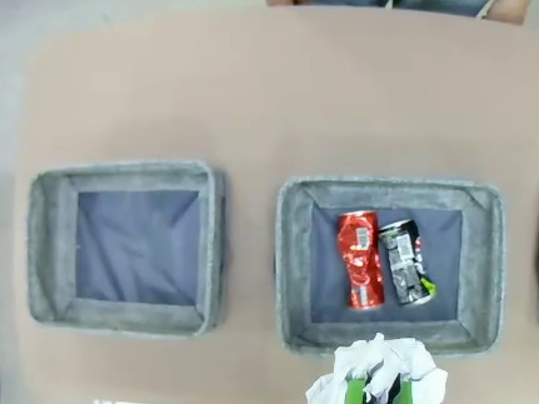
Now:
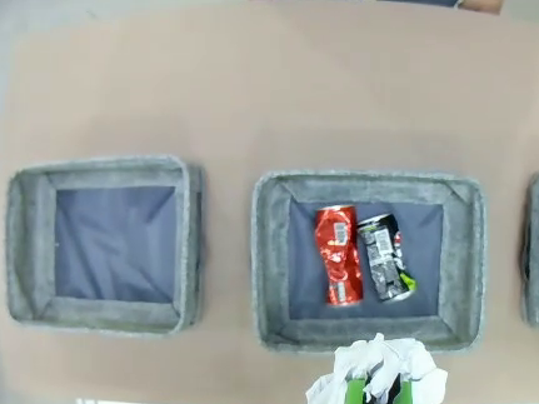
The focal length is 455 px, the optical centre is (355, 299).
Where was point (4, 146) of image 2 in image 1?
[25, 149]
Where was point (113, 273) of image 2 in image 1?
[135, 275]
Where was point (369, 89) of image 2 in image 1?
[390, 97]
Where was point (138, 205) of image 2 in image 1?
[161, 209]
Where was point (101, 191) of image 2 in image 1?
[124, 195]
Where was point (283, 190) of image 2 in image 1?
[306, 196]
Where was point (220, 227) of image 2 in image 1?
[243, 231]
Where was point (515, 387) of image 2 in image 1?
[532, 390]
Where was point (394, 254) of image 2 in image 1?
[415, 259]
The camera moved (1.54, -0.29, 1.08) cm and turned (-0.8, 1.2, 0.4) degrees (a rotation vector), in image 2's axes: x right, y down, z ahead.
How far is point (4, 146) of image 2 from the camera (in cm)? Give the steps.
Same point in image 1: (25, 149)
Lens distortion: too large to triangulate
Estimated depth ≈ 54.7 cm
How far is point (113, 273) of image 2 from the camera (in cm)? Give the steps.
Same point in image 1: (135, 275)
Lens distortion: too large to triangulate
Estimated depth ≈ 58.5 cm
